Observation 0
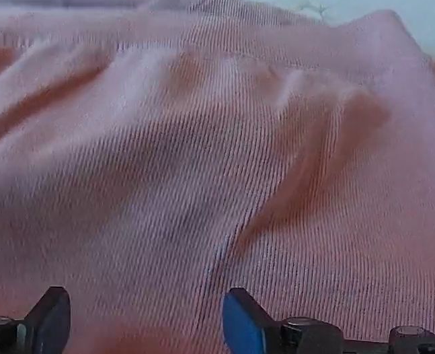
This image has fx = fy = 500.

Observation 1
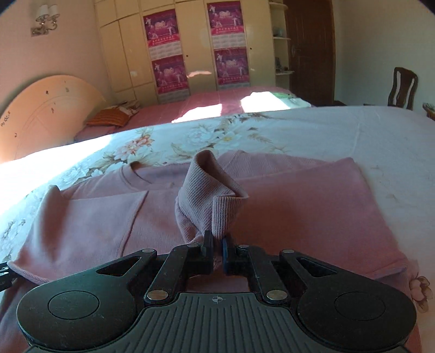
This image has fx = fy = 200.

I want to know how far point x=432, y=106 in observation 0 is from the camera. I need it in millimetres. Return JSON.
{"result_mm": 260}
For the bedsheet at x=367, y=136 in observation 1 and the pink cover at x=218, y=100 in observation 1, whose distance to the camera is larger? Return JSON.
{"result": "pink cover"}
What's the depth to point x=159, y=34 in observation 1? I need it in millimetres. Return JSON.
{"result_mm": 1808}
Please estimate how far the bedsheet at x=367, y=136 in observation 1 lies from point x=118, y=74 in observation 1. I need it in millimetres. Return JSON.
{"result_mm": 2665}
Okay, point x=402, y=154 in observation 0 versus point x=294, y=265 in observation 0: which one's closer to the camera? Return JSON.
{"result": "point x=294, y=265 in observation 0"}
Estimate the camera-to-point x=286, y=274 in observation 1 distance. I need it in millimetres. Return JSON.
{"result_mm": 77}
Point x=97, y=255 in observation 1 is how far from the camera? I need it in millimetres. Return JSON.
{"result_mm": 192}
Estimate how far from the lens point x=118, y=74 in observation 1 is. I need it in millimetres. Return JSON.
{"result_mm": 2044}
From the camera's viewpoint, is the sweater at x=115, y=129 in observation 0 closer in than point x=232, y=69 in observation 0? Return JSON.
{"result": true}
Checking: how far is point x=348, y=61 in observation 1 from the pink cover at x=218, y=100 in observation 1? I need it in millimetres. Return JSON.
{"result_mm": 2445}
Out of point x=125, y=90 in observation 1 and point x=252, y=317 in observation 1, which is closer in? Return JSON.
{"result": "point x=252, y=317 in observation 1"}
